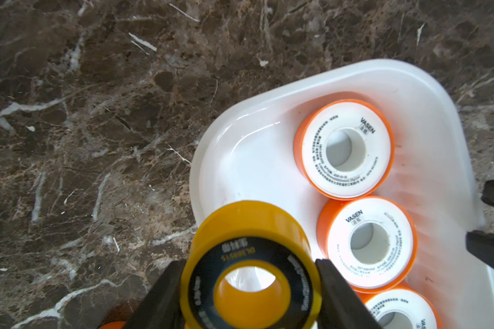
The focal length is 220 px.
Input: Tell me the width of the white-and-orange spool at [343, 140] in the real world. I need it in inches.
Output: I'd say 2.8 in.
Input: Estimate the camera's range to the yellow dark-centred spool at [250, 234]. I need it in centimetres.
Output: Close to 7.8 cm.
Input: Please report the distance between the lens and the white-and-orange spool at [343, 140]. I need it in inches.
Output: Looks like 6.9 in.
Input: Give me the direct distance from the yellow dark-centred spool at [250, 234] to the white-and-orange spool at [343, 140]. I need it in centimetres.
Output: Around 12.6 cm, point to point.
